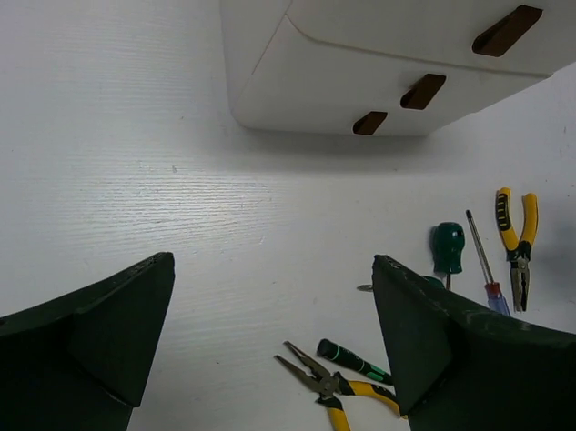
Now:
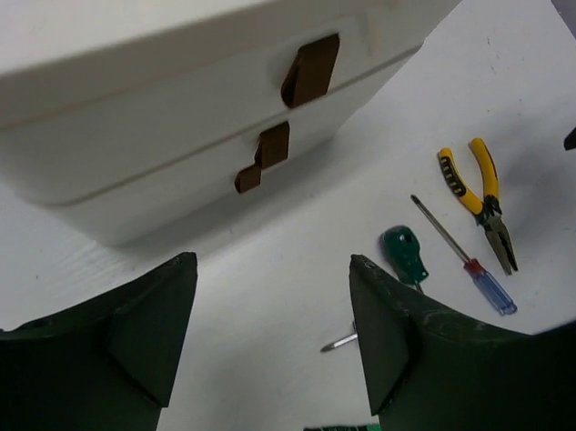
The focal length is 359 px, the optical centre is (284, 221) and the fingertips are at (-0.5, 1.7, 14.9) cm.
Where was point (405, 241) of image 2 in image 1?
[456, 235]
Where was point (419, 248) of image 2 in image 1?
[463, 247]
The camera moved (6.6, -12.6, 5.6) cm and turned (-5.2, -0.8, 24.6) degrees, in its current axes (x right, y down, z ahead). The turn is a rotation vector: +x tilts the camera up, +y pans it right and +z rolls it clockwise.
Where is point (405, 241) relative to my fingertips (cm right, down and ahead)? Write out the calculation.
In image 1: (456, 235)
Lens distortion: small
With the camera's turn undone = (456, 235) rotated by (5.2, 0.8, -24.6) degrees = (447, 128)
Parallax in y = 128 - 241 = -113 px
Pixels from centre = 128 - 221 = -93 px
Depth = (focal length * move down - pixels from centre * move ahead) / parallax = (359 * (-12.6) - (-93) * 5.6) / (-113) = (-4523.4 - (-520.8)) / (-113) = -4002.6 / (-113) = 35.4 cm
Right of the camera = (x - centre x) * depth / focal length = (405 - 284) * 35.4 / 359 = 11.9 cm
Down from the camera = (y - centre y) * depth / focal length = (241 - 221) * 35.4 / 359 = 2.0 cm
Offset = (right, down, depth) - fingertips = (11.9, 2.0, 35.4) - (-0.5, 1.7, 14.9) = (12.4, 0.3, 20.5) cm
Between the fingers? no
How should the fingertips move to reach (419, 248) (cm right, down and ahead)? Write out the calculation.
In image 1: (463, 247)
Lens distortion: small
With the camera's turn undone = (463, 247) rotated by (5.2, 0.8, -24.6) degrees = (458, 136)
Parallax in y = 136 - 248 = -112 px
Pixels from centre = 136 - 221 = -85 px
Depth = (focal length * move down - pixels from centre * move ahead) / parallax = (359 * (-12.6) - (-85) * 5.6) / (-112) = (-4523.4 - (-476)) / (-112) = -4047.4 / (-112) = 36.1 cm
Right of the camera = (x - centre x) * depth / focal length = (419 - 284) * 36.1 / 359 = 13.6 cm
Down from the camera = (y - centre y) * depth / focal length = (248 - 221) * 36.1 / 359 = 2.7 cm
Offset = (right, down, depth) - fingertips = (13.6, 2.7, 36.1) - (-0.5, 1.7, 14.9) = (14.1, 1.0, 21.2) cm
Between the fingers? no
